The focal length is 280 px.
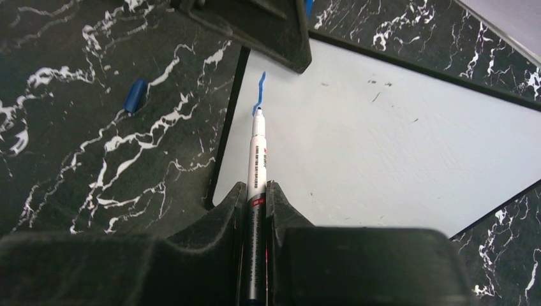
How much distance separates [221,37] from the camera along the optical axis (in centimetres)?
36.2

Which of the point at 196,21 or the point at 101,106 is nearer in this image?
the point at 196,21

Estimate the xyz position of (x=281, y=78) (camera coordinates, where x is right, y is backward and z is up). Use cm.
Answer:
(0.7, -19.2, 5.4)

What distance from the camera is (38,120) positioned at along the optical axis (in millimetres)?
295

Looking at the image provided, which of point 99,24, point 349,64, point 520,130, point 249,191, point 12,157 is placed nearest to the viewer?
point 249,191

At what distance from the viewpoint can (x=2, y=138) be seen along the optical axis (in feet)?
0.932

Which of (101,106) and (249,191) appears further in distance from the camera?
(101,106)

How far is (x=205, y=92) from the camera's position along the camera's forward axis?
0.344m

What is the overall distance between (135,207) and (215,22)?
236 millimetres

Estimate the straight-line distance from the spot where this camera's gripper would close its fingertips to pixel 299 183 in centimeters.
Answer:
12.7

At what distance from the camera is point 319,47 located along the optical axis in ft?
0.574

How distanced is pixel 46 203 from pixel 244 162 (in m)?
0.215

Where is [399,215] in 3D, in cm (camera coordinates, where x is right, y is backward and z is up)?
(14.2, -30.5, -6.6)

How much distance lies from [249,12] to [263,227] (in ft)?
0.371

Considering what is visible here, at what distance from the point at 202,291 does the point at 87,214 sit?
29.8 centimetres

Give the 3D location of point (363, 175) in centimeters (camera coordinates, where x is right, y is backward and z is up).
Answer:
(8.8, -26.2, -1.9)

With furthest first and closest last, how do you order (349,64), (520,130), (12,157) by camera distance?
(12,157) → (520,130) → (349,64)

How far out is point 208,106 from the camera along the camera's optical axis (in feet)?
1.123

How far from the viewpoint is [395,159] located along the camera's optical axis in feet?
0.805

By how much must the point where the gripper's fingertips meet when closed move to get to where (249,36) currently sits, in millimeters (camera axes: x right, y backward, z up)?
(-5, -8, 86)

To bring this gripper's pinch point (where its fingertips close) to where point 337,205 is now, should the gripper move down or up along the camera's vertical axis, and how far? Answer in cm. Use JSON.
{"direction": "down", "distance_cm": 3.6}

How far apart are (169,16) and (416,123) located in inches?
12.47

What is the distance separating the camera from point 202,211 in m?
0.319

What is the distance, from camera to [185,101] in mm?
336

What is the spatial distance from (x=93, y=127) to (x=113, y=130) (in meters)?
0.021

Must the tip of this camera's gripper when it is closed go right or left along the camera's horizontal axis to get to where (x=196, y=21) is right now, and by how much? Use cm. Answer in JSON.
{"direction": "left", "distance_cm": 3.0}

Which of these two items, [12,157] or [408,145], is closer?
[408,145]
